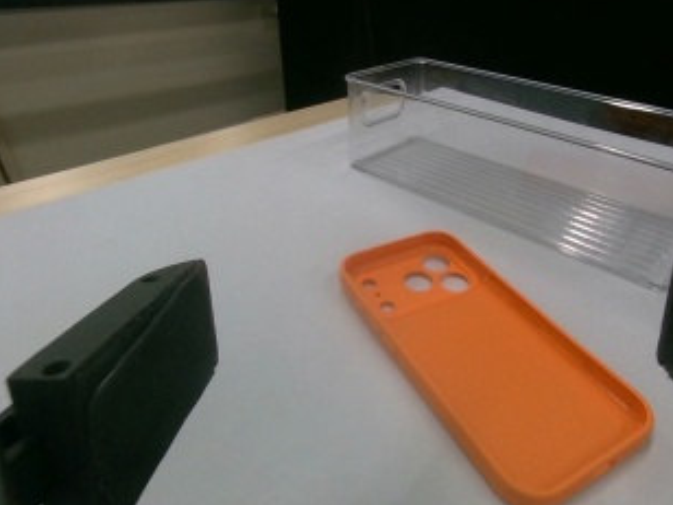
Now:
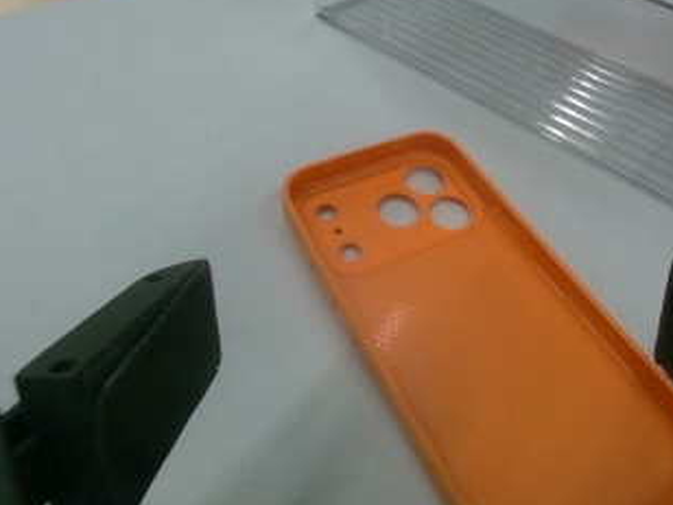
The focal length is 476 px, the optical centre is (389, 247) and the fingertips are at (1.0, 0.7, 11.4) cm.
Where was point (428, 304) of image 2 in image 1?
[443, 335]
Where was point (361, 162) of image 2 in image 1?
[391, 252]
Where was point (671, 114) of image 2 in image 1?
[612, 218]
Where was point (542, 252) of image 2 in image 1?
[520, 300]
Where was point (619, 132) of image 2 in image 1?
[575, 230]
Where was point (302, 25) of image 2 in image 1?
[340, 172]
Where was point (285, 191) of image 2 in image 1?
[341, 268]
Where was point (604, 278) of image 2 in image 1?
[567, 319]
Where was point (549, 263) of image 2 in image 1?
[525, 307]
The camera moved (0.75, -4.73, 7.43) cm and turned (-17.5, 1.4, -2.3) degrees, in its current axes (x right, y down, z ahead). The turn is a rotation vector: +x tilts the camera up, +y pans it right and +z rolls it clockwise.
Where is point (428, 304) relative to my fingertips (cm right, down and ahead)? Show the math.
In image 1: (443, 335)
Lens distortion: small
Without the rotation = (443, 335) rotated by (17.5, -1.4, 2.3) degrees = (430, 190)
Disparity in y = 190 - 304 = -114 px
Pixels from centre = 190 - 247 = -57 px
Depth = (focal length · move down - pixels from centre · move ahead) / disparity = (476 · (-4.73) - (-57) · 7.43) / (-114) = (-2251.48 - (-423.51)) / (-114) = -1827.97 / (-114) = 16.0 cm
Right of the camera = (x - centre x) · depth / focal length = (428 - 389) · 16.0 / 476 = 1.3 cm
Down from the camera = (y - centre y) · depth / focal length = (304 - 247) · 16.0 / 476 = 1.9 cm
Offset = (right, down, depth) - fingertips = (1.3, 1.9, 16.0) - (1.0, 0.7, 11.4) = (0.3, 1.2, 4.6) cm
Would the fingertips close on that exact spot? no
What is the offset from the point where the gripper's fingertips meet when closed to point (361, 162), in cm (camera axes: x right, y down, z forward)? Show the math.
In image 1: (391, 252)
Lens distortion: small
Without the rotation = (391, 252) rotated by (17.5, -1.4, 2.3) degrees = (382, 102)
Disparity in y = 102 - 162 = -60 px
Pixels from centre = 102 - 247 = -145 px
Depth = (focal length · move down - pixels from centre · move ahead) / disparity = (476 · (-4.73) - (-145) · 7.43) / (-60) = (-2251.48 - (-1077.35)) / (-60) = -1174.13 / (-60) = 19.6 cm
Right of the camera = (x - centre x) · depth / focal length = (361 - 389) · 19.6 / 476 = -1.2 cm
Down from the camera = (y - centre y) · depth / focal length = (162 - 247) · 19.6 / 476 = -3.5 cm
Offset = (right, down, depth) - fingertips = (-1.2, -3.5, 19.6) - (1.0, 0.7, 11.4) = (-2.2, -4.2, 8.2) cm
Would the fingertips close on that exact spot? no
